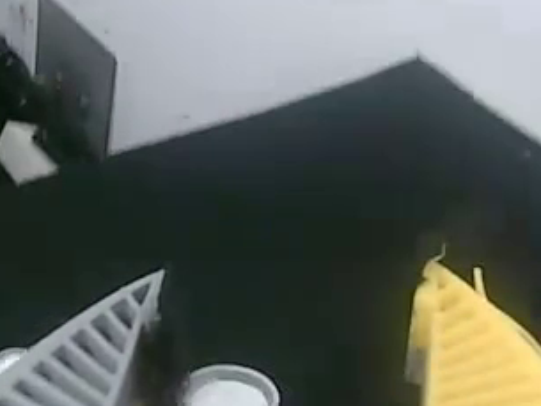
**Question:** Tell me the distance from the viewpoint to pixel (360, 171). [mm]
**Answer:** 678mm

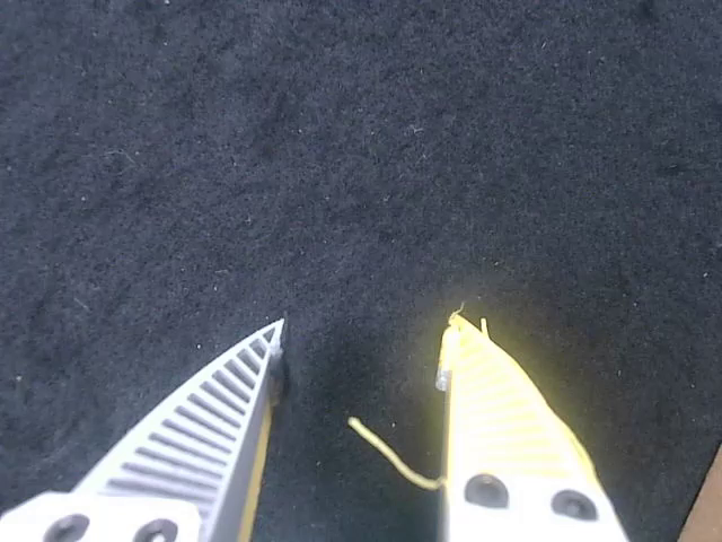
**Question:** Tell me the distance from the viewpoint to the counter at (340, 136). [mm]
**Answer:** 166mm

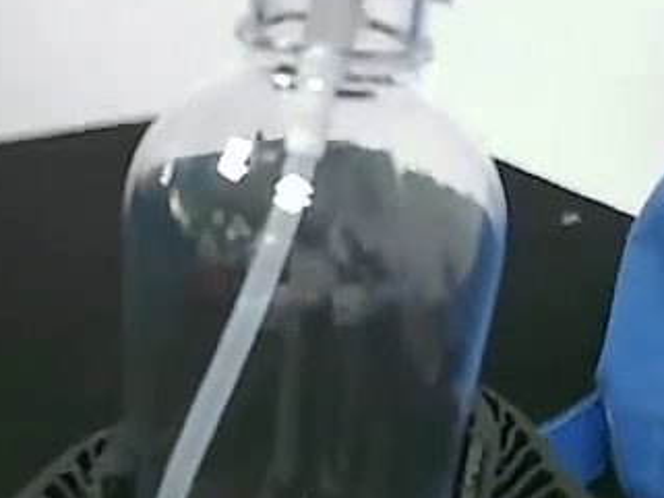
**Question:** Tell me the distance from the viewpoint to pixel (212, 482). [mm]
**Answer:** 113mm

